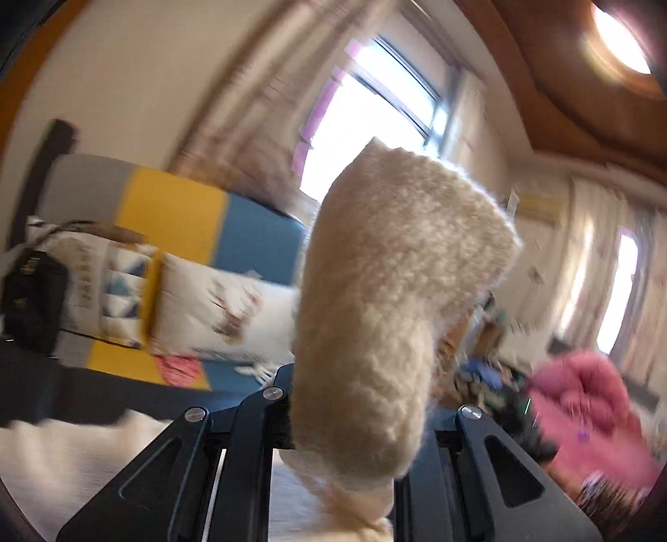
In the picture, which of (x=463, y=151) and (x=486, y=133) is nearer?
(x=463, y=151)

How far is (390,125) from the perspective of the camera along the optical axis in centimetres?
150.3

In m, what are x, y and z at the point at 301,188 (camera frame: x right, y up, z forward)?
(-0.110, 0.364, 0.993)

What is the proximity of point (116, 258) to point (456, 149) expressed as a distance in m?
2.01

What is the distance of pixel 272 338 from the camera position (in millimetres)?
893

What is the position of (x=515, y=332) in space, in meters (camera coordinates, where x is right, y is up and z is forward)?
(2.178, -0.632, 2.340)

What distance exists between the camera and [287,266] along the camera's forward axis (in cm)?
106.0

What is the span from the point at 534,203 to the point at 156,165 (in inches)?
139.53

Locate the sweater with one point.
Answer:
[388, 317]

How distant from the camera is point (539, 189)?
2.20m

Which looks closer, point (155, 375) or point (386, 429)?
point (386, 429)

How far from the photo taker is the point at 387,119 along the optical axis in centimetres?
146.9

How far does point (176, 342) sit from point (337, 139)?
1.32 metres

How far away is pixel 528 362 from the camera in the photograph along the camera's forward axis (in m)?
2.13

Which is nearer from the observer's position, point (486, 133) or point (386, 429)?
point (386, 429)

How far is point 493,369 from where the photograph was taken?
1591 mm

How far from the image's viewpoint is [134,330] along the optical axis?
2.022 ft

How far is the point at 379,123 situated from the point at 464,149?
67.5 centimetres
